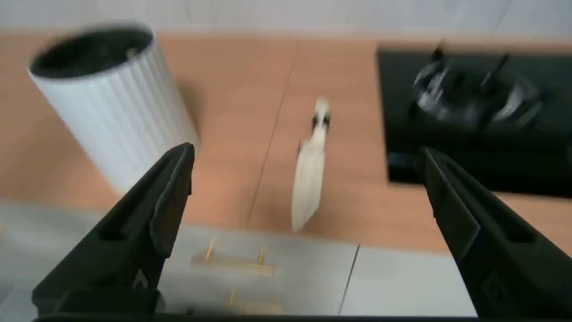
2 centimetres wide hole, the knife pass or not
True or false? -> false
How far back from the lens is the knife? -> 44.2 centimetres
